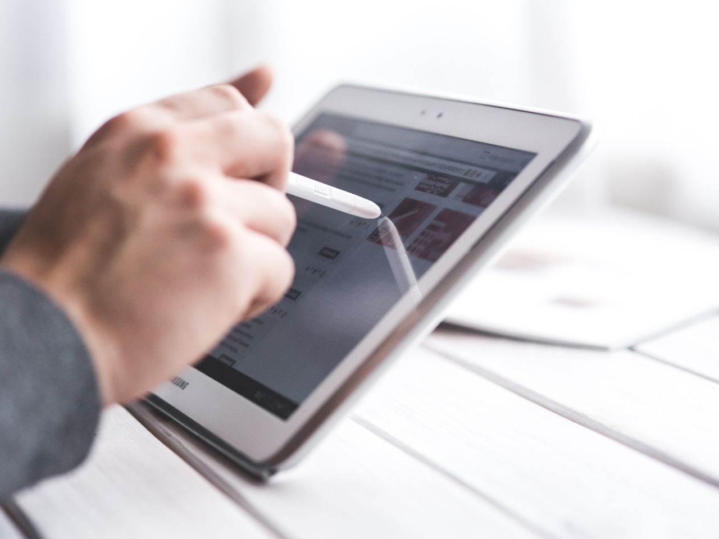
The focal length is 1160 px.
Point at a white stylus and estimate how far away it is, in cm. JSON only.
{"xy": [331, 197], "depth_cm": 44.9}
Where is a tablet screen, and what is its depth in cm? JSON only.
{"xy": [357, 249], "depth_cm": 45.8}
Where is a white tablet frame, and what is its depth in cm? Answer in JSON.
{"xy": [438, 282], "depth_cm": 42.0}
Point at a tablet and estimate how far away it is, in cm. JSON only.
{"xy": [370, 261], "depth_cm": 44.8}
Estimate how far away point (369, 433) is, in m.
0.449
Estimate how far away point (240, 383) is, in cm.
44.5
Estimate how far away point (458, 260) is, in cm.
42.2
